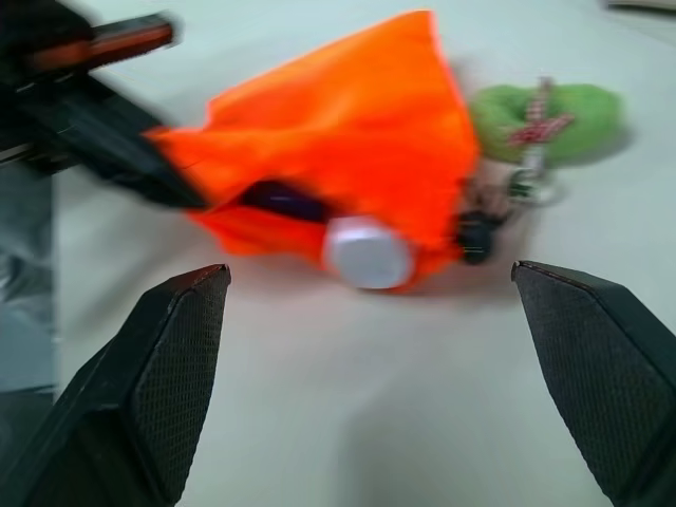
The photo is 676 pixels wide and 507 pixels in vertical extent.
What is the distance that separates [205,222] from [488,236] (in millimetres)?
119

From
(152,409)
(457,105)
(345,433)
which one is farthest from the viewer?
(457,105)

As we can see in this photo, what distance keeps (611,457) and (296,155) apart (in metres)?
0.121

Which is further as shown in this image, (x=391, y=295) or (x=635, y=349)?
(x=391, y=295)

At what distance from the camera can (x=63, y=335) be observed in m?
0.182

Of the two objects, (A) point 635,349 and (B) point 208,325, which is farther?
(B) point 208,325

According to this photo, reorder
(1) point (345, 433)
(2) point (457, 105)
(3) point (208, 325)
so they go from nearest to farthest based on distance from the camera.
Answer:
(3) point (208, 325) → (1) point (345, 433) → (2) point (457, 105)

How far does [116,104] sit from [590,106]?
22.9 cm

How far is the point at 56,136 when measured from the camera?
0.146 m

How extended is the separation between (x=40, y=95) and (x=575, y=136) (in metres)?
0.238

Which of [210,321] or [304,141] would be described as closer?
[210,321]

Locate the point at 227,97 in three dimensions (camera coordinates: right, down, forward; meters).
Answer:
(-0.050, -0.073, 0.196)

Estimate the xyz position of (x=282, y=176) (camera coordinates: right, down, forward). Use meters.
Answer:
(-0.019, -0.028, 0.154)

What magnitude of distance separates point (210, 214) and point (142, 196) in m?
0.026

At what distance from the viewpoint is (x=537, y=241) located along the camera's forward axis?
177 mm

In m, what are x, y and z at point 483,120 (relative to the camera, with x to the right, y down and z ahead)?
(0.080, -0.071, 0.224)

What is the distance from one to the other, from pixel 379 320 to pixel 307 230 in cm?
4.7

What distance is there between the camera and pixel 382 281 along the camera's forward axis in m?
0.166

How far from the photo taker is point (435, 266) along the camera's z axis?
16.7 cm

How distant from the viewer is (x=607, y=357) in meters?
0.068

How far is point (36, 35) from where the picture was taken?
14.6 cm

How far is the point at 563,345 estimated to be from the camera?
0.262ft

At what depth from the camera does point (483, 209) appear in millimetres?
191
